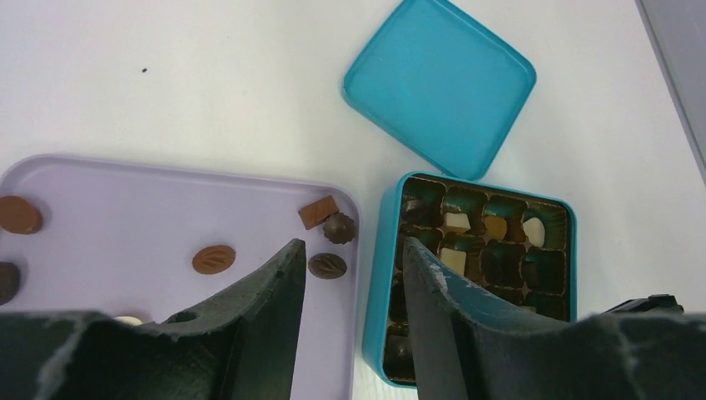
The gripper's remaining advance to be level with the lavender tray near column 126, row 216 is 11.1 cm.
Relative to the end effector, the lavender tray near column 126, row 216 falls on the left.
